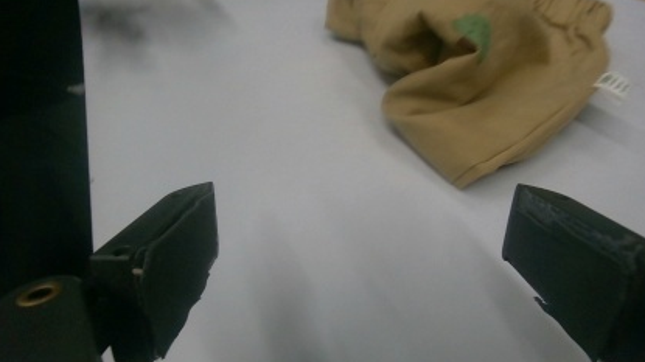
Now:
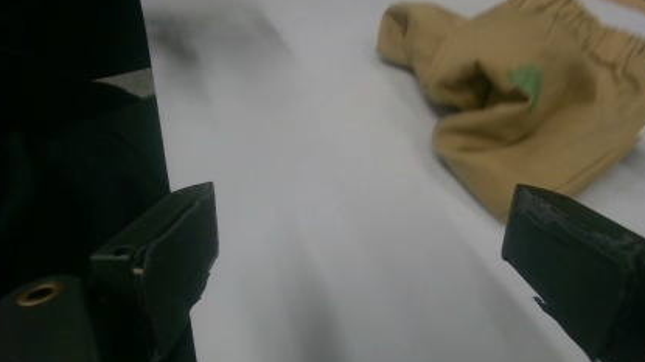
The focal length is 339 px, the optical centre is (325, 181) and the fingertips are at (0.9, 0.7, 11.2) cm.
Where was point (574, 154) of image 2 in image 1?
[530, 109]
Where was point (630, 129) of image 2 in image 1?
[585, 82]
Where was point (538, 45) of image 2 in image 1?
out of view
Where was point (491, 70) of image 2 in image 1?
[436, 21]
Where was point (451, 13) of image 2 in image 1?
out of view
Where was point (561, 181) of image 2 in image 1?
[518, 136]
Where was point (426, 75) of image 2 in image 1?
[372, 40]
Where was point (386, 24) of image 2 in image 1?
out of view
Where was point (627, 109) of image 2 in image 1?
[581, 67]
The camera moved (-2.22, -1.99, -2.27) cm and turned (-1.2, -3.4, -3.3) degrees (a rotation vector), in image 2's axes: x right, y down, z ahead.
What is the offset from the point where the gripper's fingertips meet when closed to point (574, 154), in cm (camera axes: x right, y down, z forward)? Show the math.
Same point in image 1: (530, 109)
Lens distortion: small
With the camera's turn undone = (530, 109) rotated by (1.2, 3.4, 3.3) degrees = (564, 112)
Parallax in y = 112 - 154 = -42 px
Pixels from centre = 112 - 181 = -69 px
Depth = (focal length * move down - pixels from centre * move ahead) / parallax = (339 * (-1.99) - (-69) * (-2.27)) / (-42) = (-674.61 - 156.63) / (-42) = -831.24 / (-42) = 19.8 cm
Right of the camera ~ 14.7 cm
Down from the camera ~ -1.6 cm
From the fingertips = (right, down, depth) - fingertips = (14.7, -1.6, 19.8) - (0.9, 0.7, 11.2) = (13.8, -2.3, 8.6) cm
Would the fingertips close on that exact spot? no
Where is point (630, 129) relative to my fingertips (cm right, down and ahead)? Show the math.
Same point in image 1: (585, 82)
Lens distortion: small
With the camera's turn undone = (585, 82) rotated by (1.2, 3.4, 3.3) degrees = (626, 86)
Parallax in y = 86 - 129 = -43 px
Pixels from centre = 86 - 181 = -95 px
Depth = (focal length * move down - pixels from centre * move ahead) / parallax = (339 * (-1.99) - (-95) * (-2.27)) / (-43) = (-674.61 - 215.65) / (-43) = -890.26 / (-43) = 20.7 cm
Right of the camera ~ 18.8 cm
Down from the camera ~ -3.2 cm
From the fingertips = (right, down, depth) - fingertips = (18.8, -3.2, 20.7) - (0.9, 0.7, 11.2) = (17.9, -3.9, 9.5) cm
Would the fingertips close on that exact spot? no
